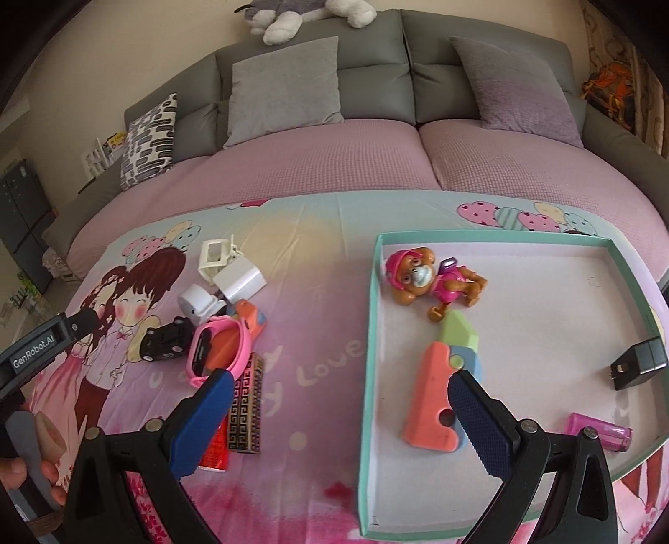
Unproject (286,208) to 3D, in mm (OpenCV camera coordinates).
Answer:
(-75, -123, 345)

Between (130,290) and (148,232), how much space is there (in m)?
0.184

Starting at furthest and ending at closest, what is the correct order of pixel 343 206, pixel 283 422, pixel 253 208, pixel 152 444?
1. pixel 253 208
2. pixel 343 206
3. pixel 283 422
4. pixel 152 444

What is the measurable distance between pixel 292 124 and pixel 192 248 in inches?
22.22

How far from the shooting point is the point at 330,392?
0.582 feet

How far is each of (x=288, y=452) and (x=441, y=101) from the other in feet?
3.162

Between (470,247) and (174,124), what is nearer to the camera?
(470,247)

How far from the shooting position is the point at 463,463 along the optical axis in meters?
0.124

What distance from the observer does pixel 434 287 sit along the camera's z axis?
0.615ft

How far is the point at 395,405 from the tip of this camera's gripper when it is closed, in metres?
0.061

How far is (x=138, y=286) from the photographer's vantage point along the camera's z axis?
297mm

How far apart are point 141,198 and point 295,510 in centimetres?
99.2

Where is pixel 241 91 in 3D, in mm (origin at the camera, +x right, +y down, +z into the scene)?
(-334, -696, 622)

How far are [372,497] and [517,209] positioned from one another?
35.7cm

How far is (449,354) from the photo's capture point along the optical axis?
6.07 inches

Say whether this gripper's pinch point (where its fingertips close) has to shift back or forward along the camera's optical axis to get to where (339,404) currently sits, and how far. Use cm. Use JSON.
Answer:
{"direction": "forward", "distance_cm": 4.1}

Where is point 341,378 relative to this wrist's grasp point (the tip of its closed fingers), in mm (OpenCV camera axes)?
(1, 24, 53)

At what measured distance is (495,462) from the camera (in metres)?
0.061

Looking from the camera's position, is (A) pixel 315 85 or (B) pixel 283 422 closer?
(B) pixel 283 422

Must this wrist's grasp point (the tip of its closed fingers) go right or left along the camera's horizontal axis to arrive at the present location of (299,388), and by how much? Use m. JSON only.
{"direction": "left", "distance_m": 0.031}

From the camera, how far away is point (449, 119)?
641mm

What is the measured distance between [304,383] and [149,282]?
28.1cm

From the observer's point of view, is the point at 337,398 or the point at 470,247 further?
the point at 470,247

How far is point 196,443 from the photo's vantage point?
0.069m

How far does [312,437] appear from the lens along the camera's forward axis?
6.22 inches

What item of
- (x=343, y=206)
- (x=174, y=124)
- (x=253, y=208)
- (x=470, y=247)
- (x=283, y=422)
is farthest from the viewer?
(x=174, y=124)

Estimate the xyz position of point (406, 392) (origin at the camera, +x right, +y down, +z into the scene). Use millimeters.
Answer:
(46, 67, 164)
